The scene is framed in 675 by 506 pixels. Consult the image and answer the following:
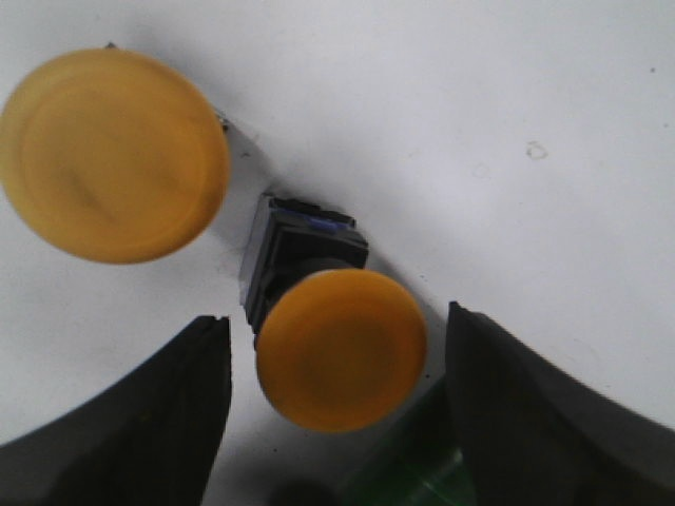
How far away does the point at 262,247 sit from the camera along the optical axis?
149 millimetres

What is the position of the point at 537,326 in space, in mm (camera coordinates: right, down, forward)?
(84, 41, 218)

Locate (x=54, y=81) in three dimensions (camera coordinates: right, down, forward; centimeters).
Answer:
(-4.6, -2.4, 8.5)

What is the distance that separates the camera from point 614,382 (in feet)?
0.79

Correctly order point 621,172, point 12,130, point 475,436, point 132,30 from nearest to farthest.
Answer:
point 12,130 → point 475,436 → point 132,30 → point 621,172

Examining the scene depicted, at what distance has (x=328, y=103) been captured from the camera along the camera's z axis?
0.17m

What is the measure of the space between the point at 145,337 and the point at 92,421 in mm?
108

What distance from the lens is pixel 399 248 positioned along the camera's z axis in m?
0.19

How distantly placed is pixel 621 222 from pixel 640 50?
0.07 metres

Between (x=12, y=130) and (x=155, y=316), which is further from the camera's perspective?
(x=155, y=316)

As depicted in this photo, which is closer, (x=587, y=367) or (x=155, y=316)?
(x=155, y=316)

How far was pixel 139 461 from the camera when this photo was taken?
7.4 cm

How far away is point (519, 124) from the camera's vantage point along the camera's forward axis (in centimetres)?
18.9

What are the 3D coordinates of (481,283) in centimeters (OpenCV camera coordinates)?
(5.7, 2.1, 20.5)

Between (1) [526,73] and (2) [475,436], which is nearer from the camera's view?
(2) [475,436]

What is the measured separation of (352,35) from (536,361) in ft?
0.38

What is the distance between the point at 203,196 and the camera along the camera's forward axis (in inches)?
3.73

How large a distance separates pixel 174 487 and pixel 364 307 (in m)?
0.05

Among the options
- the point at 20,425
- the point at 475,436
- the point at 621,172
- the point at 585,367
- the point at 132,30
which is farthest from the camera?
the point at 585,367

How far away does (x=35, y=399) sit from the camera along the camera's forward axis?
0.17 metres

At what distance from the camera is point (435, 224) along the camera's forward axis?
0.631ft

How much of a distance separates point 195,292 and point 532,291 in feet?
0.44

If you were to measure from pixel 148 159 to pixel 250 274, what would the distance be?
0.07 metres
